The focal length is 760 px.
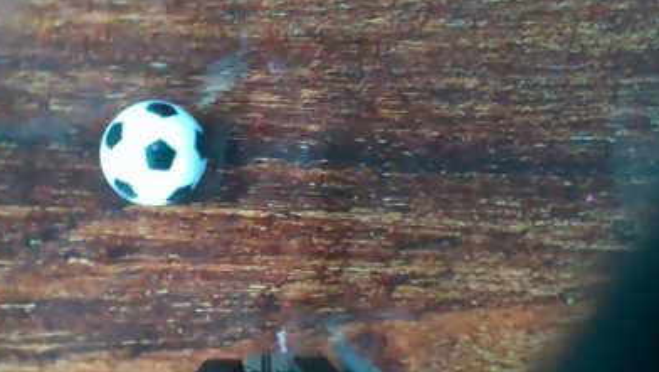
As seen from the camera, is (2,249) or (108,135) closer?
(108,135)

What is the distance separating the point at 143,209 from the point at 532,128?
0.487 ft

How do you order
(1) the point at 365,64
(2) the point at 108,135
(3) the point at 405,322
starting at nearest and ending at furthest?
(2) the point at 108,135 → (1) the point at 365,64 → (3) the point at 405,322

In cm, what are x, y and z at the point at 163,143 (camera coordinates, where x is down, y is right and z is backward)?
(-1.4, -5.6, -25.3)

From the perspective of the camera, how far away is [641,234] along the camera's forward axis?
0.298 metres

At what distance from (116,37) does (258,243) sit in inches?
3.65

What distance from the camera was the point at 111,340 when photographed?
0.961ft

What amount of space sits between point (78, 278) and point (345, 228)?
0.342 feet

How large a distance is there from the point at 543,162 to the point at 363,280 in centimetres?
8.1

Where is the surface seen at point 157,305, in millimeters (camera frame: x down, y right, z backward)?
(46, -67, -291)

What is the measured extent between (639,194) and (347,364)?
0.420 ft

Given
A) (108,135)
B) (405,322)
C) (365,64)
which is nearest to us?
(108,135)

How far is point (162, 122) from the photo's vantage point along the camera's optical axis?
10.02 inches

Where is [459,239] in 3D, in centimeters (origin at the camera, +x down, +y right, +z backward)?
(2.0, 4.9, -29.4)

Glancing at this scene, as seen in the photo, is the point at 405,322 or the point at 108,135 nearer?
the point at 108,135

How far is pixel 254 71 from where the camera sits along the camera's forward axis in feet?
0.907

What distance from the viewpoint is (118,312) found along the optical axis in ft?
0.954

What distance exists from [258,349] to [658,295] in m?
0.155

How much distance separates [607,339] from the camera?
304 millimetres

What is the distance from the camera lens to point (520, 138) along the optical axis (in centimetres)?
28.8

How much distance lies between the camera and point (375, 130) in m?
0.284

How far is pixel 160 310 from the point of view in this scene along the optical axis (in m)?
0.292

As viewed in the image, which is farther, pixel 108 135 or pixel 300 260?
pixel 300 260
